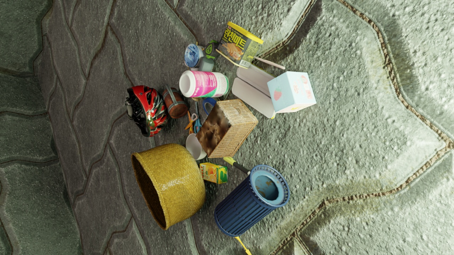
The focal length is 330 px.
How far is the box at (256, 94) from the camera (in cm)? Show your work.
Edges: (232, 85), (275, 114)
Actual size across the line of sight ~ 16.8 cm
Size in pixels = sqrt((275 - 232)**2 + (114 - 85)**2) = 52 px
Distance = focal length * actual size / size in pixels = 330 * 16.8 / 52 = 106.6 cm
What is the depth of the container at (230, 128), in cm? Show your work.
Edges: (244, 103), (206, 154)
Actual size across the line of sight ~ 21.4 cm
Size in pixels = sqrt((244 - 206)**2 + (154 - 103)**2) = 64 px
Distance = focal length * actual size / size in pixels = 330 * 21.4 / 64 = 110.3 cm
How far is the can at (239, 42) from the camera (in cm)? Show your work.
Edges: (222, 36), (255, 55)
Actual size across the line of sight ~ 12.2 cm
Size in pixels = sqrt((255 - 222)**2 + (55 - 36)**2) = 38 px
Distance = focal length * actual size / size in pixels = 330 * 12.2 / 38 = 105.9 cm
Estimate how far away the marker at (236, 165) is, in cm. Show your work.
Edges: (224, 157), (249, 174)
Actual size across the line of sight ~ 10.6 cm
Size in pixels = sqrt((249 - 224)**2 + (174 - 157)**2) = 30 px
Distance = focal length * actual size / size in pixels = 330 * 10.6 / 30 = 116.6 cm
